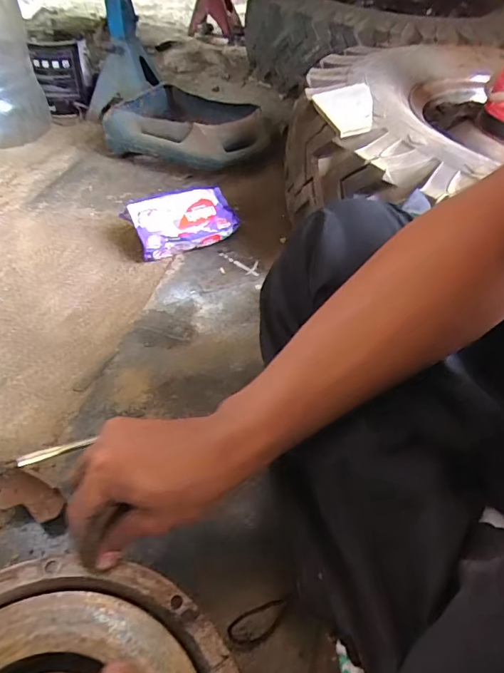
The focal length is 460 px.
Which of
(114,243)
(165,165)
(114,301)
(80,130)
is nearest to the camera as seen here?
(114,301)

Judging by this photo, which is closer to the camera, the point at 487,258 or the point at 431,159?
the point at 487,258

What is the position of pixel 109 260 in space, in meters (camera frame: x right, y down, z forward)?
(-0.216, -0.115, 0.695)

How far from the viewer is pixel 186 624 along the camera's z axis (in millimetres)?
323

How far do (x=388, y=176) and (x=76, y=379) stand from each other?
0.428m

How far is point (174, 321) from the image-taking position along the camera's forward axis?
2.001ft

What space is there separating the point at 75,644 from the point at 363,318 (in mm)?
296

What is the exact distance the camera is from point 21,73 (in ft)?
2.879

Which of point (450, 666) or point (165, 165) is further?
point (165, 165)

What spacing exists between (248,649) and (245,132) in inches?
31.57

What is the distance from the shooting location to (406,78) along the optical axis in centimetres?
78.2

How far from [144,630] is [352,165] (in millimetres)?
501

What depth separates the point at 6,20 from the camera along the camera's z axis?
797mm

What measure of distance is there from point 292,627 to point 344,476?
6.18 inches

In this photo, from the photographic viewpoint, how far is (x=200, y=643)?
31.5 cm

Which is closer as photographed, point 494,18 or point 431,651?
point 431,651

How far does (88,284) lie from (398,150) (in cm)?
44.5

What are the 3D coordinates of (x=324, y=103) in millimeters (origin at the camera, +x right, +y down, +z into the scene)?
(95, -304, 601)

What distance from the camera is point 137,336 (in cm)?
58.9

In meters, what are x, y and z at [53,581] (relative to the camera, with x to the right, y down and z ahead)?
(-0.146, 0.179, 0.337)

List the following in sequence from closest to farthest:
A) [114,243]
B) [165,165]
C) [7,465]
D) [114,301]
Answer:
[7,465] → [114,301] → [114,243] → [165,165]

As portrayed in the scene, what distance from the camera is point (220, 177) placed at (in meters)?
0.880

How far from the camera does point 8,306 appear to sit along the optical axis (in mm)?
606
